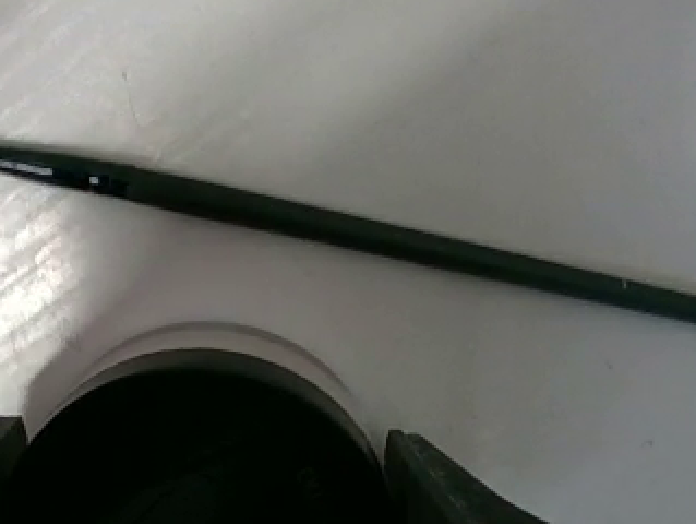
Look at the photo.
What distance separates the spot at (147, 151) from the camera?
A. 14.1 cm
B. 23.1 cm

A

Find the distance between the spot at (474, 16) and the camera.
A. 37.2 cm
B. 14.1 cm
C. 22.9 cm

B

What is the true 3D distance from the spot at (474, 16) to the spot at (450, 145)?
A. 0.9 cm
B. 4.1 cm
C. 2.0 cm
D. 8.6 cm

C

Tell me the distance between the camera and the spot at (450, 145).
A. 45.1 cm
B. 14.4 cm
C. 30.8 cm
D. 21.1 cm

B

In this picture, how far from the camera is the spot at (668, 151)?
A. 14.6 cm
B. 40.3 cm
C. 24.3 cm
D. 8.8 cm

A

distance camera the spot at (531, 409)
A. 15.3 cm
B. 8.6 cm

A

